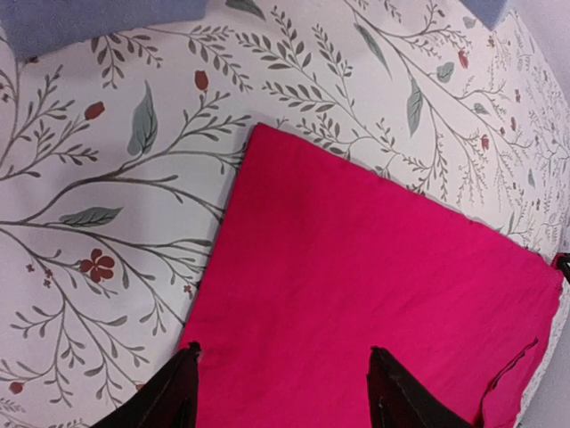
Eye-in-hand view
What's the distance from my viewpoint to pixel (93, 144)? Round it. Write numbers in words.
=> Eleven centimetres
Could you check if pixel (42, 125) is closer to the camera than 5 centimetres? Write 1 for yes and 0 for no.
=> 0
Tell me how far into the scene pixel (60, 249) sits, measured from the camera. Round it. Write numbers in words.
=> Eleven centimetres
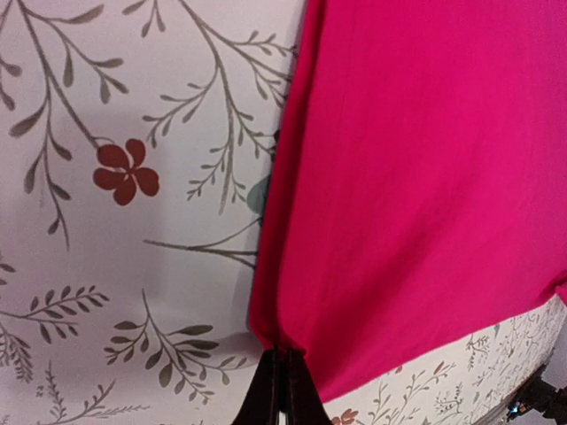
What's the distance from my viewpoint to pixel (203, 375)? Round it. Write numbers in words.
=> Ten centimetres
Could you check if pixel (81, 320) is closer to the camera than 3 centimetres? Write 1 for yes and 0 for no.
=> 0
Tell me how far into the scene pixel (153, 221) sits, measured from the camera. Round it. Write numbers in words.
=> Eight centimetres
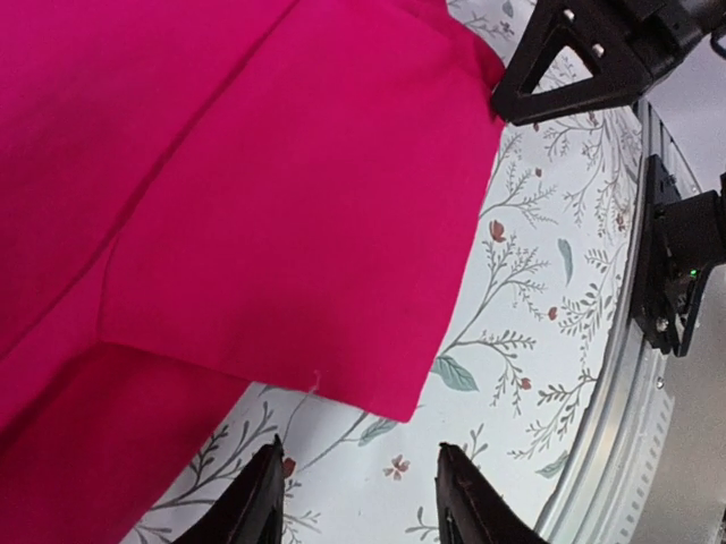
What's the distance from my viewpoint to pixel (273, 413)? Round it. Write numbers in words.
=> Thirteen centimetres
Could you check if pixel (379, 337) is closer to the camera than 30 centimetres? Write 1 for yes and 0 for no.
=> 1
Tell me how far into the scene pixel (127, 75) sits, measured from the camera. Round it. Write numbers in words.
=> Twelve centimetres
